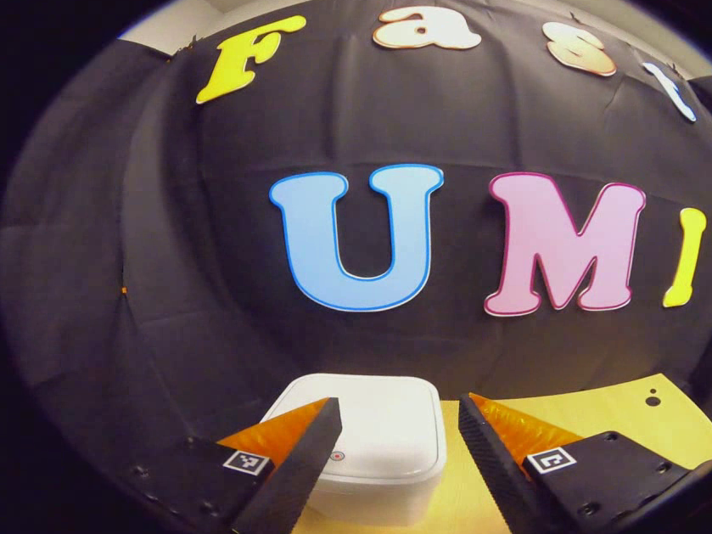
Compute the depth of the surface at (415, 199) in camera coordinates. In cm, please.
about 46.9 centimeters
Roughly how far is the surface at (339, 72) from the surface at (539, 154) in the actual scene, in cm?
about 45.8 centimeters
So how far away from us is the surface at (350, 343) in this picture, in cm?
about 60.6 centimeters
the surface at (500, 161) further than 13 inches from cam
yes
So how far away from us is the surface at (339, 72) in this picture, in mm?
about 446 millimeters
